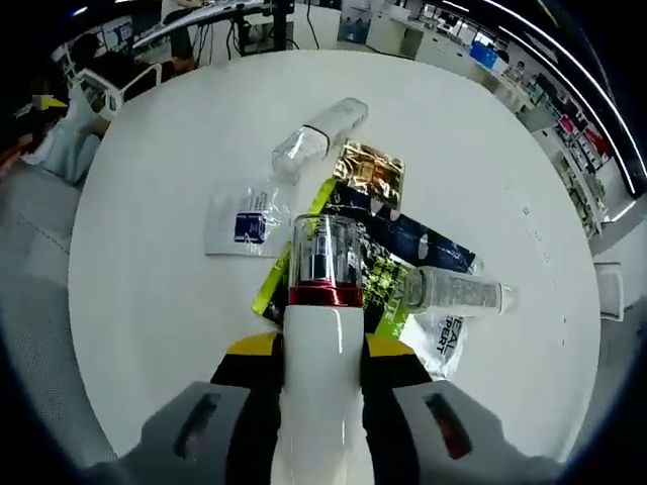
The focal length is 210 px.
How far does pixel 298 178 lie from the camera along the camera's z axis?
0.169m

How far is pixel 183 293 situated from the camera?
12.4 centimetres

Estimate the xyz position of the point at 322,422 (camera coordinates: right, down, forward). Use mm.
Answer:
(1, 89, 77)

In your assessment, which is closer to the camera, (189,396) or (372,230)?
(189,396)

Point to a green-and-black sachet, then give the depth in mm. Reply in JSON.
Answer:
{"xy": [374, 278], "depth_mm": 141}

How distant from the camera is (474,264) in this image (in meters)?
0.157

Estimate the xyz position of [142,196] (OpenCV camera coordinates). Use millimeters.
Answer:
(-173, -44, 147)

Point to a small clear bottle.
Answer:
[455,293]

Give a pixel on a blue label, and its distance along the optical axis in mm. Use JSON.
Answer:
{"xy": [243, 219], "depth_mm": 149}

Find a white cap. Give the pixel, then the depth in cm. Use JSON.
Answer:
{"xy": [318, 136], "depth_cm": 15.9}

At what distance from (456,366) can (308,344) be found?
0.129 metres

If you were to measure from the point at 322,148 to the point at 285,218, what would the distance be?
6.6 cm

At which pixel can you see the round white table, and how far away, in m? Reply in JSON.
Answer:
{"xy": [152, 303], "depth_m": 0.117}

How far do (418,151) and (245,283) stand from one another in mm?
217

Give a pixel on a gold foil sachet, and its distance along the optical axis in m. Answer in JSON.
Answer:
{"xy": [370, 172], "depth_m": 0.180}

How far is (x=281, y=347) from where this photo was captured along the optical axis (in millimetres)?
96

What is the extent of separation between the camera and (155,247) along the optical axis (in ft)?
0.435

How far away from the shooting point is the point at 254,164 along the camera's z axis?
17.2cm

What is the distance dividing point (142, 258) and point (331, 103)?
0.260 metres

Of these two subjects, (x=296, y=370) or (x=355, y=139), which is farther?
(x=355, y=139)

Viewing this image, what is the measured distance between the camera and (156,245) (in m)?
0.133

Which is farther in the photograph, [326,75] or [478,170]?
[326,75]

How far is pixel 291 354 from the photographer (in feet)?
0.288
